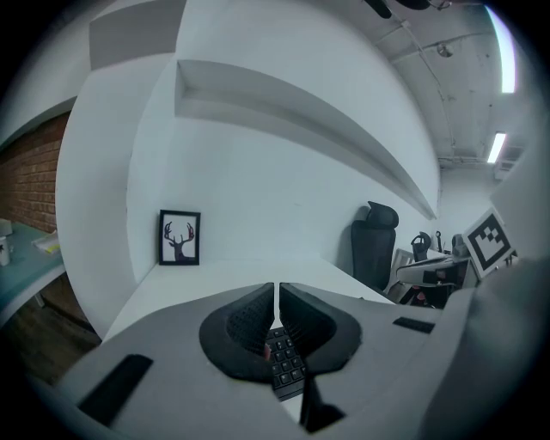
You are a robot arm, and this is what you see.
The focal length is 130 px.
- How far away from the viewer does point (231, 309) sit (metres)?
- 0.063 m
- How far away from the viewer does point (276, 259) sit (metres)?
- 0.606 m
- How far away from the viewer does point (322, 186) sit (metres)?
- 0.649 m
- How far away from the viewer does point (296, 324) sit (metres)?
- 0.080 m
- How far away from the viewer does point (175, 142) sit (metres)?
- 0.372 m
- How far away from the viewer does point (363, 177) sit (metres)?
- 0.777 m
